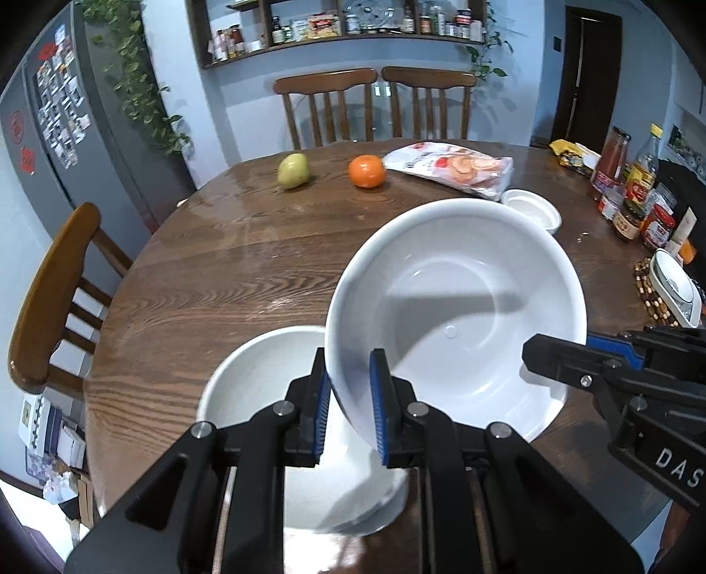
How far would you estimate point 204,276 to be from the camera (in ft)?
1.091

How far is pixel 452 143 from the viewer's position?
548mm

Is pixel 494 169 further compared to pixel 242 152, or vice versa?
pixel 242 152

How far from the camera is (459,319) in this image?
0.136 m

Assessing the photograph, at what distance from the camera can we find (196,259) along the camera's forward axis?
14.01 inches

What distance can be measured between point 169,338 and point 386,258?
296 mm

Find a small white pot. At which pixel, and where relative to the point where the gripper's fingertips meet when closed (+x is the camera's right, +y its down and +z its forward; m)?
(532, 207), offset (0.243, -0.146, 0.169)

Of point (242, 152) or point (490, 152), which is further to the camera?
point (242, 152)

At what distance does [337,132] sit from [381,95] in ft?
0.968

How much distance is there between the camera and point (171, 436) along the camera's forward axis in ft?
0.644

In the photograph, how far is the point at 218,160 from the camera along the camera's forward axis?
1134 mm

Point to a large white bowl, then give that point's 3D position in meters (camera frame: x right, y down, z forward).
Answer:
[463, 309], at (0.058, 0.011, 0.136)

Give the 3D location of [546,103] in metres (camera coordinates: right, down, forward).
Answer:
(2.293, -2.223, 2.041)

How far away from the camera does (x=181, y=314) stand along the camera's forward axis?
0.293 meters

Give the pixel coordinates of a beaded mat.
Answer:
(648, 296)

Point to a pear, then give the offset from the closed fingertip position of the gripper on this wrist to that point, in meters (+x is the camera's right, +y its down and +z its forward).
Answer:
(291, 171), offset (-0.105, -0.231, 0.285)

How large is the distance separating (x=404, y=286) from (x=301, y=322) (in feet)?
0.545

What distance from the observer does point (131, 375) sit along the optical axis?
239mm

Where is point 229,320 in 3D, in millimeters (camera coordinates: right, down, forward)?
(-142, 35, 283)

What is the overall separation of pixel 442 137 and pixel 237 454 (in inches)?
53.80

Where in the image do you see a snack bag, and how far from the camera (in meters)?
(454, 168), 0.378 meters

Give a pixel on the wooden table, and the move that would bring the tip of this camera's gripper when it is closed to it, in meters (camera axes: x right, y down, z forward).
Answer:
(212,274), offset (-0.195, -0.055, 0.203)
